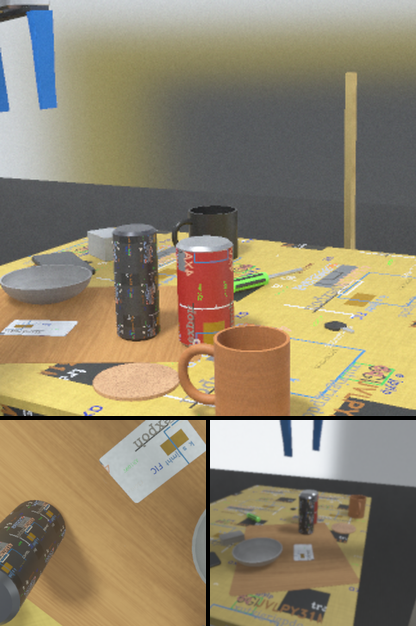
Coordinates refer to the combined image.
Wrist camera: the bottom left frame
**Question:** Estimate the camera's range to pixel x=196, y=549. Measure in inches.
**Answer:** 14.3 in.

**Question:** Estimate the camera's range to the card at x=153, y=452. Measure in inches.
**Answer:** 14.3 in.

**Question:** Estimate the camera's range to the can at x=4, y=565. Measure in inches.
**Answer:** 11.4 in.

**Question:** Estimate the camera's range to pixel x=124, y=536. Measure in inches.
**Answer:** 15.8 in.

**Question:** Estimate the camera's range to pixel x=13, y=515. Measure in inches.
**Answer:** 14.3 in.

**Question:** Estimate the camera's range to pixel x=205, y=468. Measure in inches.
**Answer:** 14.2 in.

